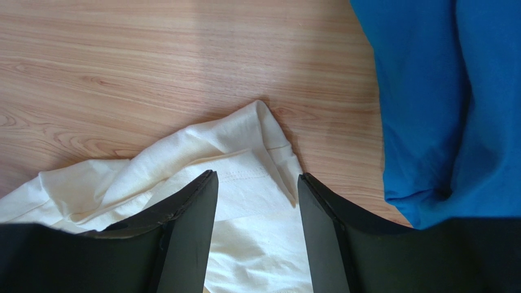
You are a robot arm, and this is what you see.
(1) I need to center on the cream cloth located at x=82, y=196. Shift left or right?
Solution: left
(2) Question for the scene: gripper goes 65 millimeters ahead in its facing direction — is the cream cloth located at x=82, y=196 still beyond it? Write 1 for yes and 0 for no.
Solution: 0
